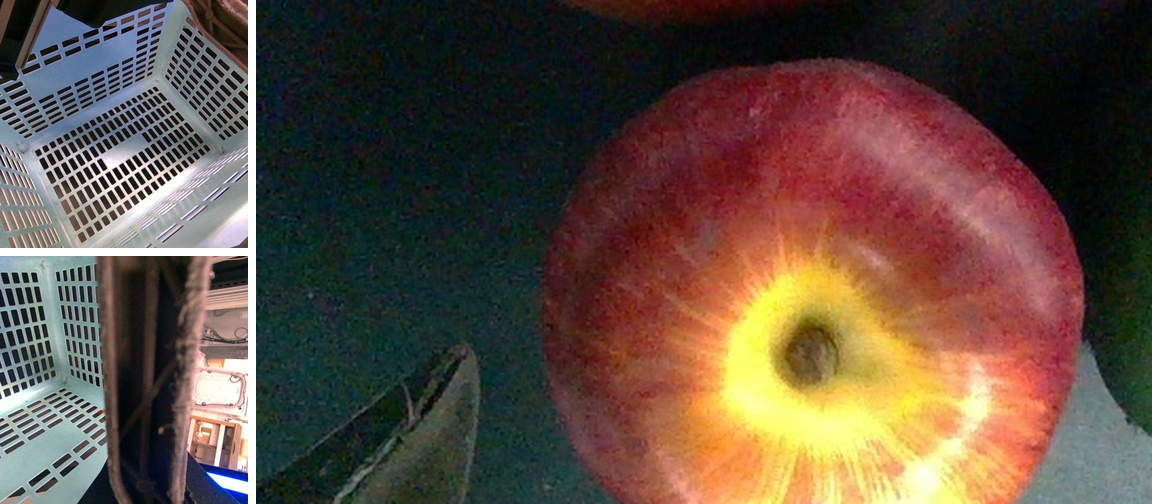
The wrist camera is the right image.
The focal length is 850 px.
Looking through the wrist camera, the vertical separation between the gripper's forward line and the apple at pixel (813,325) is 0.6 cm up.
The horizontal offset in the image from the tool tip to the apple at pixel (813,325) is 0.1 cm left.
